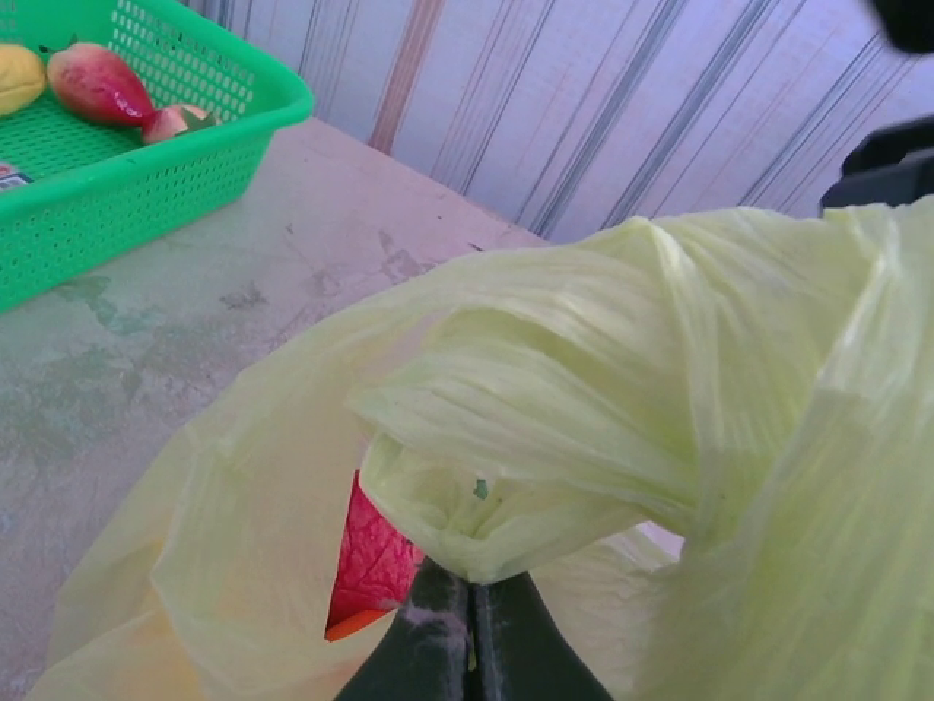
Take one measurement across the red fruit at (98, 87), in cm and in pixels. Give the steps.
Real size ≈ 5.4 cm
Edges: (75, 111), (124, 62)
Apparent size = √((124 - 75)² + (111 - 62)²) = 69 px
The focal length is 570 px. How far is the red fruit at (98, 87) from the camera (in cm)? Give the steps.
Depth = focal length · real size / apparent size = 570 · 5.4 / 69 = 44.6 cm
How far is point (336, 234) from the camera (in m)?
0.49
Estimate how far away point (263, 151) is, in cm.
43.1
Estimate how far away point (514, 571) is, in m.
0.08
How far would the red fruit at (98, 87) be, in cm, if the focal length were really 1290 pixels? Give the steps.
Depth = focal length · real size / apparent size = 1290 · 5.4 / 69 = 101.0 cm
